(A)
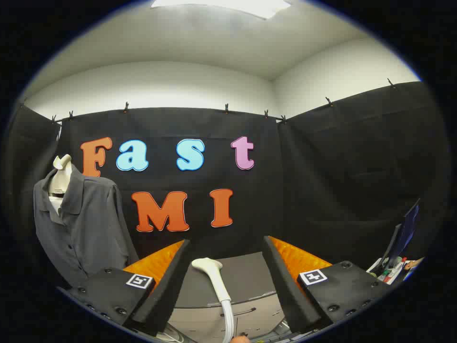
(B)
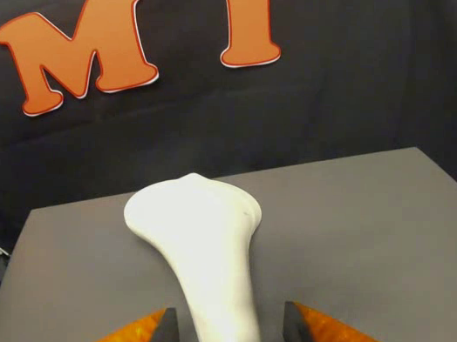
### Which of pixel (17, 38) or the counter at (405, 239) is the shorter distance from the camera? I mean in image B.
the counter at (405, 239)

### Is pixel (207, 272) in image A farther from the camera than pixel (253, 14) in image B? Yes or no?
no

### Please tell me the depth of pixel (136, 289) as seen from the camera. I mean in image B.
about 19.7 centimeters

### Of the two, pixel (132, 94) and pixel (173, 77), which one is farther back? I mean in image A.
pixel (173, 77)

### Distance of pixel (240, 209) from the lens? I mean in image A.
about 118.2 centimeters

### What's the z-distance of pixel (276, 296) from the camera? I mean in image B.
about 17.4 centimeters

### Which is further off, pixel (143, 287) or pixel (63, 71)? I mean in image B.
pixel (63, 71)

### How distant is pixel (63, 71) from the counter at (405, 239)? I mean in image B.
about 73.5 centimeters

